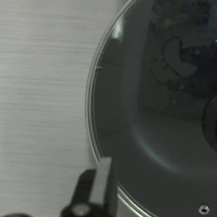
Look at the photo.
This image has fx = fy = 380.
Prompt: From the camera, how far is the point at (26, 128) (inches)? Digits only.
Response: 18.2

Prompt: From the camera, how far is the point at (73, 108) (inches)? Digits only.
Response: 17.6

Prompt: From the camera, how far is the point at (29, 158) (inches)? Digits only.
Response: 18.6

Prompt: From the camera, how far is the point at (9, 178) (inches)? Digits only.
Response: 19.1

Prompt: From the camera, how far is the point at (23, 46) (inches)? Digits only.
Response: 17.2

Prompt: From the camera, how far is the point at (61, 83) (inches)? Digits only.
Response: 17.4

